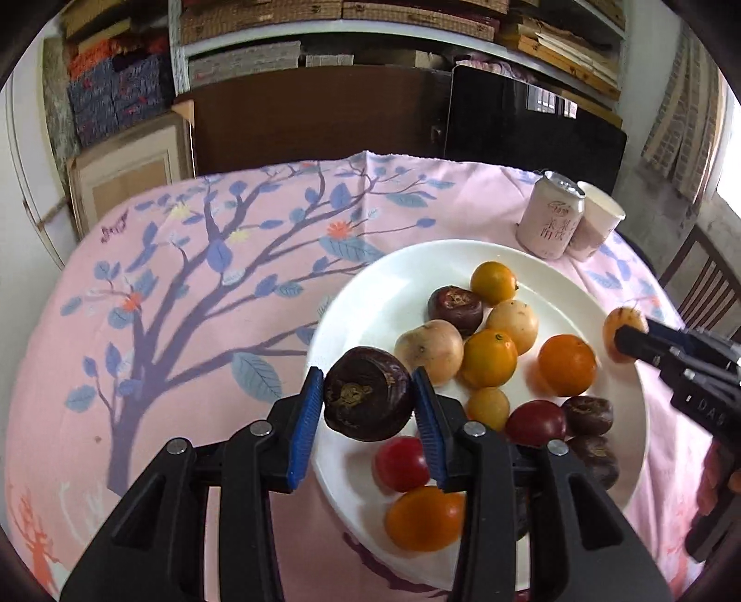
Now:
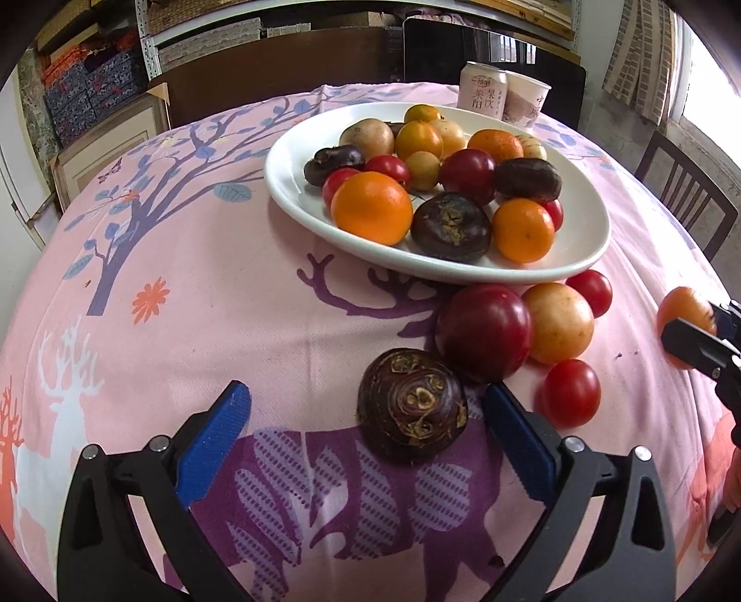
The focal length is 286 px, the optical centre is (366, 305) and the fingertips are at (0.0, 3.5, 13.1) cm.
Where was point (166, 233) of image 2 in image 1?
[181, 418]
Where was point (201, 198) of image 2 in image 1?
[216, 376]
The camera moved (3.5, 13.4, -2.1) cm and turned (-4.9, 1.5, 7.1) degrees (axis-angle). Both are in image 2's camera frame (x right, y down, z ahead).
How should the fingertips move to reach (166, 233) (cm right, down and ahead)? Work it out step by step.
In image 1: (181, 418)
Lens distortion: too large to triangulate
Depth by eye ≈ 17.7 cm
Right of the camera ≈ -15.5 cm
Down from the camera ≈ -5.6 cm
From the fingertips = (right, down, depth) − fingertips = (-15.5, -5.6, 17.7) − (0.0, 3.5, 13.1) = (-15.5, -9.1, 4.6) cm
Is that point where the fingertips would close? no
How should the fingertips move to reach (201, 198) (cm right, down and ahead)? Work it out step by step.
In image 1: (216, 376)
Lens distortion: too large to triangulate
Depth by eye ≈ 19.9 cm
Right of the camera ≈ -13.9 cm
Down from the camera ≈ -9.0 cm
From the fingertips = (right, down, depth) − fingertips = (-13.9, -9.0, 19.9) − (0.0, 3.5, 13.1) = (-13.9, -12.5, 6.8) cm
Is that point where the fingertips would close? no
